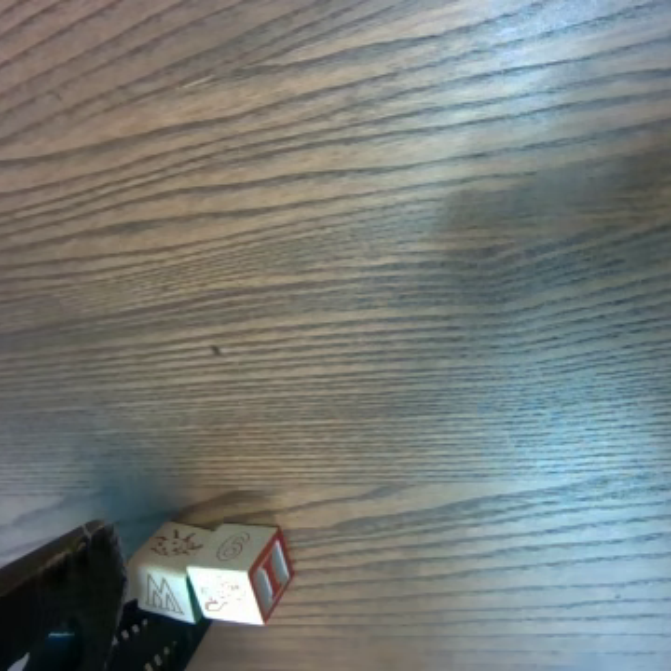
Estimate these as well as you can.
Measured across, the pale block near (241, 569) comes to 1.8 inches.
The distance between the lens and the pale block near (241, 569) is 9.9 inches.
